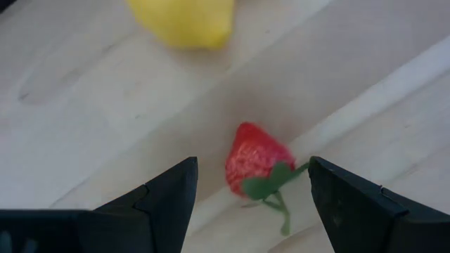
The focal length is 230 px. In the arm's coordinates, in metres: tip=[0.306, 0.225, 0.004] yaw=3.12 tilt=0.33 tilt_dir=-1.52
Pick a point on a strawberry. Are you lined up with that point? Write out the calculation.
Strawberry: at (254, 163)
Going straight down, the gripper lands at: (248, 168)
Gap right in the image ≈ 0.002 m
Gap up in the image ≈ 0.005 m
Image right, in the arm's axes = (cos(yaw), sin(yaw)) = (cos(3.12), sin(3.12)) = (-1.000, 0.022)
Image up, in the arm's axes = (-sin(yaw), cos(yaw)) = (-0.022, -1.000)
Move = gap right * image right + gap up * image up = 0.002 * (-1.000, 0.022) + 0.005 * (-0.022, -1.000) = (-0.002, -0.005) m
New position = tip + move = (0.306, 0.225) + (-0.002, -0.005) = (0.304, 0.220) m
Length of the move = sqrt((-0.002)^2 + (-0.005)^2) = 0.005 m
Lined up (within 0.02 m)? 0.005 < 0.02, so yes
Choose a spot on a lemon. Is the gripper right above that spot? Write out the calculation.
Lemon: at (184, 20)
Going straight down, the gripper lands at: (248, 168)
Gap right in the image ≈ -0.025 m
Gap up in the image ≈ 0.062 m
Image right, in the arm's axes = (cos(yaw), sin(yaw)) = (cos(3.12), sin(3.12)) = (-1.000, 0.022)
Image up, in the arm's axes = (-sin(yaw), cos(yaw)) = (-0.022, -1.000)
Move = gap right * image right + gap up * image up = -0.025 * (-1.000, 0.022) + 0.062 * (-0.022, -1.000) = (0.024, -0.063) m
New position = tip + move = (0.306, 0.225) + (0.024, -0.063) = (0.330, 0.162) m
Length of the move = sqrt(0.024^2 + (-0.063)^2) = 0.067 m
Lined up (within 0.02 m)? 0.067 >= 0.02, so no
